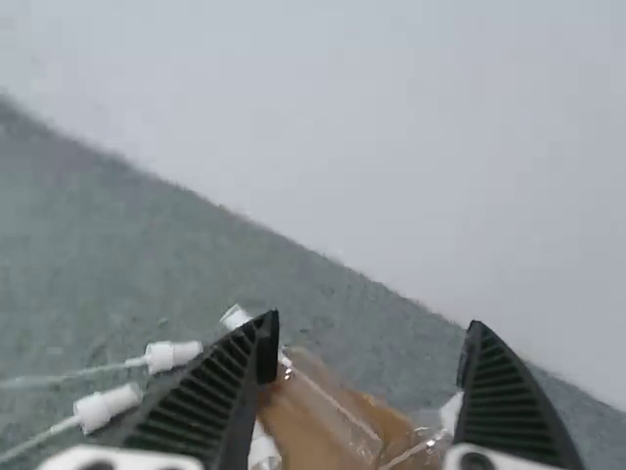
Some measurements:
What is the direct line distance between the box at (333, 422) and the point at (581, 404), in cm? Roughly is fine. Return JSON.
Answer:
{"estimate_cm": 26}
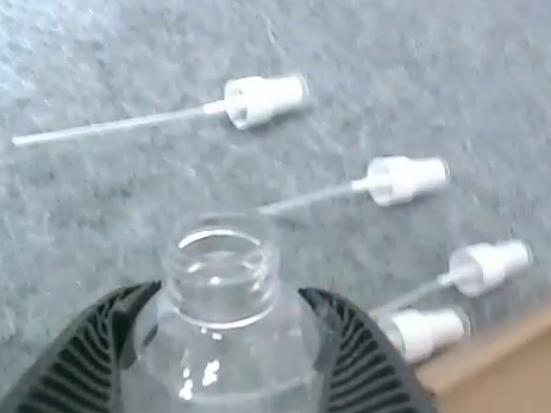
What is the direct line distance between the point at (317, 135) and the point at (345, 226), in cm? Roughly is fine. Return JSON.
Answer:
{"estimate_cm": 5}
